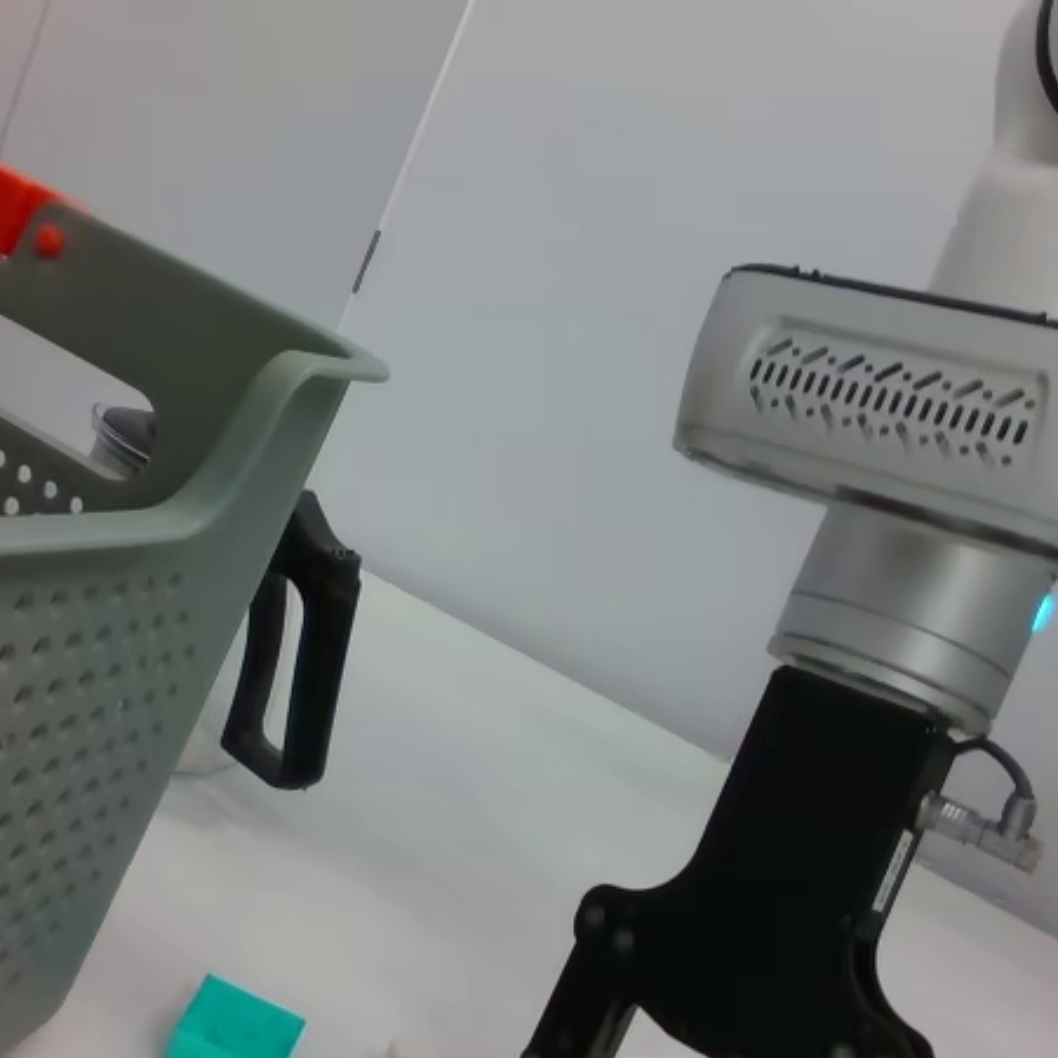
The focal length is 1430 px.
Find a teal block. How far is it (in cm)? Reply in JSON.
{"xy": [233, 1040], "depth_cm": 39.3}
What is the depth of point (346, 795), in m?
0.601
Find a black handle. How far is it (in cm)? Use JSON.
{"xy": [313, 563], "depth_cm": 50.7}
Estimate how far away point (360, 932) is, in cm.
49.8
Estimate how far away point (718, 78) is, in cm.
84.9
